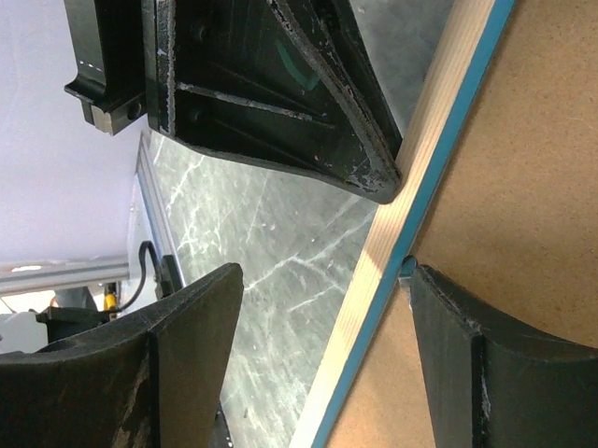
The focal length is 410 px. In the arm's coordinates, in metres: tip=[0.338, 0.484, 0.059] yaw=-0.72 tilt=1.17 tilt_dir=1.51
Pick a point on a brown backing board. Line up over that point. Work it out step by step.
Brown backing board: pixel (575, 229)
Where the gripper would land: (375, 267)
Offset right in the picture ≈ 0.071 m
Offset up in the picture ≈ 0.019 m
Picture right, in the arm's axes = (cos(yaw), sin(yaw)) = (cos(-0.72), sin(-0.72)) = (0.752, -0.659)
Picture up, in the arm's axes = (-sin(yaw), cos(yaw)) = (0.659, 0.752)
Move = offset right × picture right + offset up × picture up = 0.071 × (0.752, -0.659) + 0.019 × (0.659, 0.752) = (0.066, -0.033) m
Target = tip + move = (0.338, 0.484) + (0.066, -0.033) = (0.404, 0.451) m
Distance to move = √(0.066² + (-0.033)²) = 0.074 m
Lined up to begin with (within 0.02 m)? 0.074 ≥ 0.02, so no
